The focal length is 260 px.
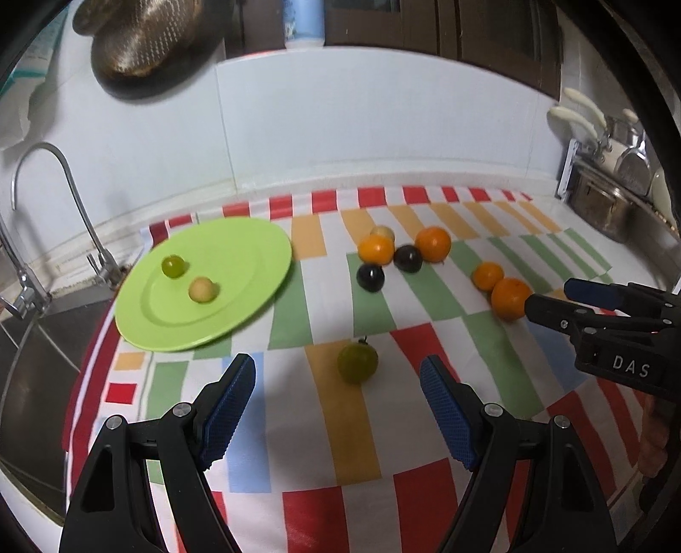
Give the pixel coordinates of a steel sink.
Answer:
[38, 340]

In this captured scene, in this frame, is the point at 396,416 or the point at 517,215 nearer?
the point at 396,416

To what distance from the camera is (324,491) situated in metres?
0.120

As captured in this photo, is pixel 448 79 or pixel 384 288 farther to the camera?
pixel 448 79

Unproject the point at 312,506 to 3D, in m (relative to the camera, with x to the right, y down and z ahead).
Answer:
(-0.015, 0.126, 0.113)

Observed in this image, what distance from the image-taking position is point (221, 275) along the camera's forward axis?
0.265 meters

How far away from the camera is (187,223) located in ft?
1.141

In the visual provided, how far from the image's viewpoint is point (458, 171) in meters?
0.391

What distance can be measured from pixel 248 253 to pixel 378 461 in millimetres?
244

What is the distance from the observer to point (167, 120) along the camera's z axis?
25.4 cm

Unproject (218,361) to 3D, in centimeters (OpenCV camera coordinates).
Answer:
(-9.6, 5.8, 19.1)

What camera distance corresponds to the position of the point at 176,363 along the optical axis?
0.188 metres

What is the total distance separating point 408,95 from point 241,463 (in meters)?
0.469

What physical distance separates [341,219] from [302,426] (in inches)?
10.58

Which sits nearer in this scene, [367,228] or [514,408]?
[514,408]

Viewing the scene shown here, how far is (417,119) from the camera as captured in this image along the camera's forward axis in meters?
0.333

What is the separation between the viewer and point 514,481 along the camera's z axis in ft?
0.344

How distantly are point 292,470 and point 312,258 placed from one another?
0.694ft

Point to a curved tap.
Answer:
[75, 191]
